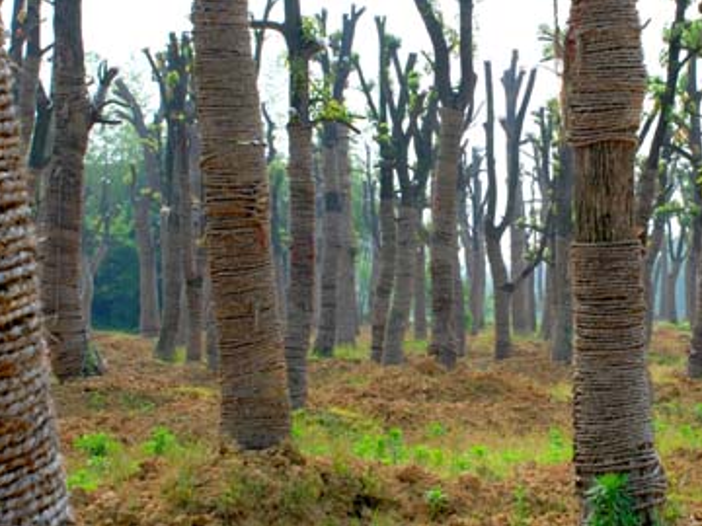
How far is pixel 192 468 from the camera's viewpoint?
8348 millimetres

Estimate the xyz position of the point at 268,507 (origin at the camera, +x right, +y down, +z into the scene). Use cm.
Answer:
(-53, 160, 784)

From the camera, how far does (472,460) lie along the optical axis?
11.1 metres

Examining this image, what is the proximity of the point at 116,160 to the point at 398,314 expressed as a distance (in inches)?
1097

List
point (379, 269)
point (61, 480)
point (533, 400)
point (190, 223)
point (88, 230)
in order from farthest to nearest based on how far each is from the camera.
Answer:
point (88, 230) > point (379, 269) > point (190, 223) > point (533, 400) > point (61, 480)

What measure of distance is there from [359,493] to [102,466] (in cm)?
211

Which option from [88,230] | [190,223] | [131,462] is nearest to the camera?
[131,462]

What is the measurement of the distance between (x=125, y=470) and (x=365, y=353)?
58.4 feet

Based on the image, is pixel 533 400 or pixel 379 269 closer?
pixel 533 400

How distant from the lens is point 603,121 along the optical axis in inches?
236

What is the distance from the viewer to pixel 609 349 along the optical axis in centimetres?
602

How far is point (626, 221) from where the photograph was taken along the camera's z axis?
6.01 meters

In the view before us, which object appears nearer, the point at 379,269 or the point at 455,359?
the point at 455,359

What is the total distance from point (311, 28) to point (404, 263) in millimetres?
9757

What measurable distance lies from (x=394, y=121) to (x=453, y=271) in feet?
12.6

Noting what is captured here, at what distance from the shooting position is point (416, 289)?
36378 millimetres

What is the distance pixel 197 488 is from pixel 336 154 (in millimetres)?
17607

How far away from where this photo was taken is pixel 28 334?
3.02 metres

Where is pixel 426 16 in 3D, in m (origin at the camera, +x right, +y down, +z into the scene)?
(1.11, -3.66, 17.36)

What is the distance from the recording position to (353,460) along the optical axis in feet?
31.0

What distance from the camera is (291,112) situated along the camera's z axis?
46.1 feet

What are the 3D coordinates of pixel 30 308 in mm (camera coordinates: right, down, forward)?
(-789, 113, 3046)

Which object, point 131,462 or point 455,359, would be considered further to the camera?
point 455,359
